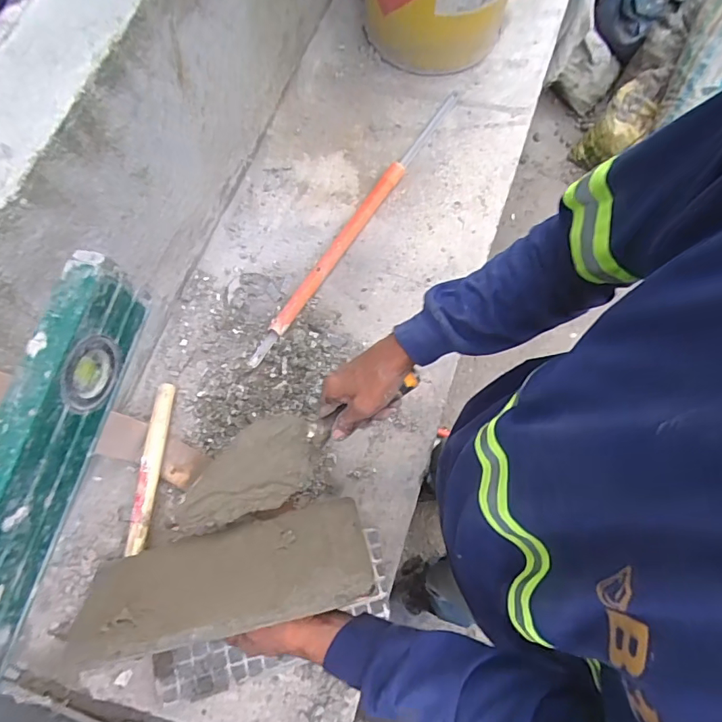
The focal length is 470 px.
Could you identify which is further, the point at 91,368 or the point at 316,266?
the point at 316,266

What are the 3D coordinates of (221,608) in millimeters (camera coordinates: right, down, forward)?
(-142, 251, 477)

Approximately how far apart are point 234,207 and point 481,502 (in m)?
0.647

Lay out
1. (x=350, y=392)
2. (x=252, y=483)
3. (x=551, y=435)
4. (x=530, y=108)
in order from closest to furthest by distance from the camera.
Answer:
(x=551, y=435) → (x=350, y=392) → (x=252, y=483) → (x=530, y=108)

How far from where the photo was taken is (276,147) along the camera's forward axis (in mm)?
846

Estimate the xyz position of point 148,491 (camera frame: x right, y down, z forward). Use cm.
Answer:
(-29.6, 18.2, 65.2)

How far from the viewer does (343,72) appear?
91.6 cm

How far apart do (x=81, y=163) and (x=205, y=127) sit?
23.9cm

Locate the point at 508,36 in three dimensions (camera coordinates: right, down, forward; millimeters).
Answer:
(303, -669, 963)

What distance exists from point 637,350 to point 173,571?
525mm

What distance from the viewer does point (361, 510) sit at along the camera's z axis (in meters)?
0.694

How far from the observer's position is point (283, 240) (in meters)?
0.816

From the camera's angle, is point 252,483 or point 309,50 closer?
point 252,483

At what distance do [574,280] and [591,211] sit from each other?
7.9 centimetres

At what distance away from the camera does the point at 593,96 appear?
182.0 cm

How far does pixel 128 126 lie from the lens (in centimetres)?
53.0

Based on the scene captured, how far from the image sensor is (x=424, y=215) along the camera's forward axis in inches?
32.68

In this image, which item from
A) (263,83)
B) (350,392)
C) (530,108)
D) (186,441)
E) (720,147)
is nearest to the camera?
(720,147)

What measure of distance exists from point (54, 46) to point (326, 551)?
0.600 meters

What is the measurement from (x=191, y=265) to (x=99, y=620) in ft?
1.664

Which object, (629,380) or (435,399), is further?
(435,399)

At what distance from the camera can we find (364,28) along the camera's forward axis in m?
0.917

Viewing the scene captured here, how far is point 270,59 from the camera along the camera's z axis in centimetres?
79.8
